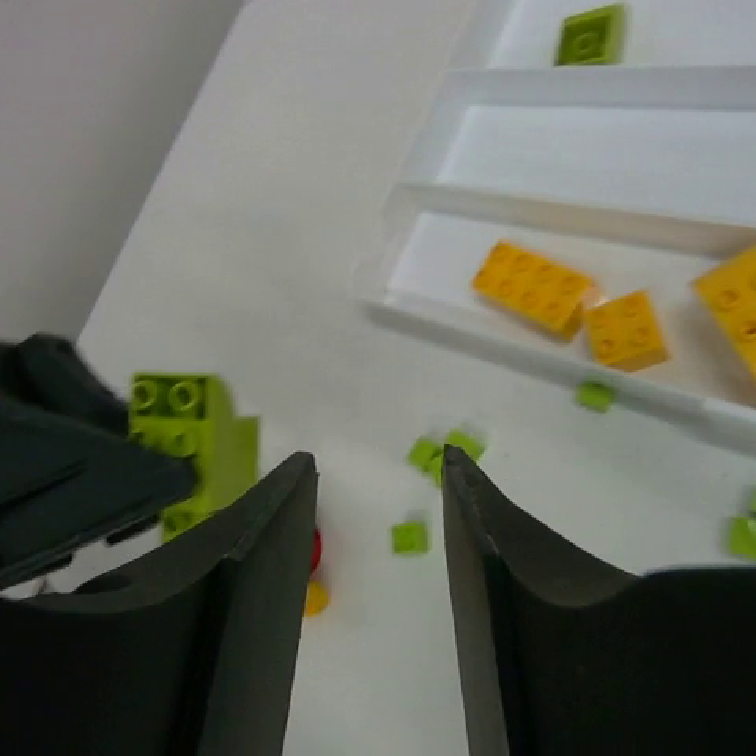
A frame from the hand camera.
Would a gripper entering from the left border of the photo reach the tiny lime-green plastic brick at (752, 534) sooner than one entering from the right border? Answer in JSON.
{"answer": "no"}
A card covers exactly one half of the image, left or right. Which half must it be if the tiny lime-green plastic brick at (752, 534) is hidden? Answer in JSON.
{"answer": "right"}
